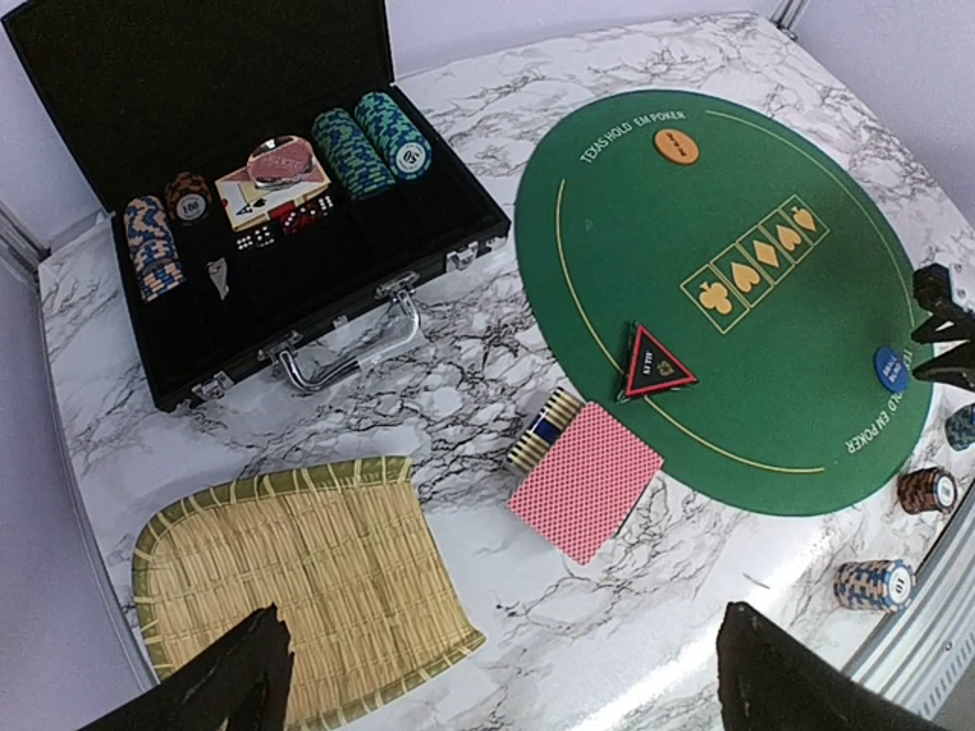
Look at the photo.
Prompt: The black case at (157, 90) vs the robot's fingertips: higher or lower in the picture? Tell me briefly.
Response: The black case at (157, 90) is higher in the picture.

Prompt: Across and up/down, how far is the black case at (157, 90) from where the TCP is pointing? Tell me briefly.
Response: Jog 0.269 m left and 0.166 m up.

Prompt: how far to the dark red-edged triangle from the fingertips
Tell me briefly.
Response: I'd put it at 0.308 m.

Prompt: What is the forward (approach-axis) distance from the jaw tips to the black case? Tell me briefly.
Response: Close to 0.304 m.

